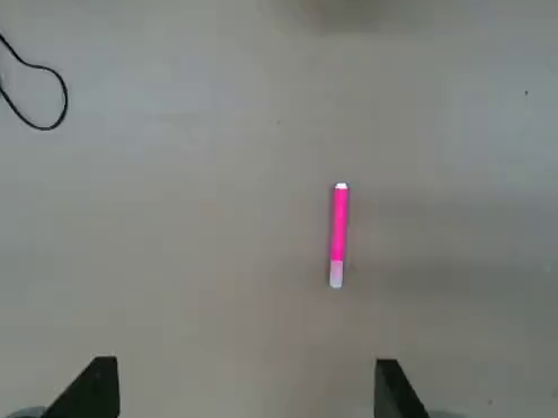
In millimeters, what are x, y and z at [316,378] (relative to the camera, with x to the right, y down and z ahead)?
(50, 228, 581)

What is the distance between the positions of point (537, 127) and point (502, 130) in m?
0.042

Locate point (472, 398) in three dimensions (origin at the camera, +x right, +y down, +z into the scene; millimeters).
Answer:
(261, 256, 581)

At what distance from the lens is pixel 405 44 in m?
0.525

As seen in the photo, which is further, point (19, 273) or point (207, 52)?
point (19, 273)

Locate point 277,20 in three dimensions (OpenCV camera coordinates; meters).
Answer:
(-0.002, -0.223, 0.525)

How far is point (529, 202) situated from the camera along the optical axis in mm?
546

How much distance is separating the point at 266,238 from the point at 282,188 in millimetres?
66

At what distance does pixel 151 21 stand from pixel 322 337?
17.71 inches

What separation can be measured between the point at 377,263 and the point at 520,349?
0.741 feet

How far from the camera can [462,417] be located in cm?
58.5

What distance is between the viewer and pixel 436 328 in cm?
56.9

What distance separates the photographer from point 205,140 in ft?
1.785

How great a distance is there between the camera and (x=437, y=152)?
1.772 ft

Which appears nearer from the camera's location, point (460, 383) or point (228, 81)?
point (228, 81)

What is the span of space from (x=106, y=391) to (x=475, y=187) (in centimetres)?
51.6

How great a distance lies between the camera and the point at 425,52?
1.725ft

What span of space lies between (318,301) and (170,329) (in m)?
0.200

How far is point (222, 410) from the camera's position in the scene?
23.25 inches

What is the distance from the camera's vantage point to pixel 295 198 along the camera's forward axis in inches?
21.68
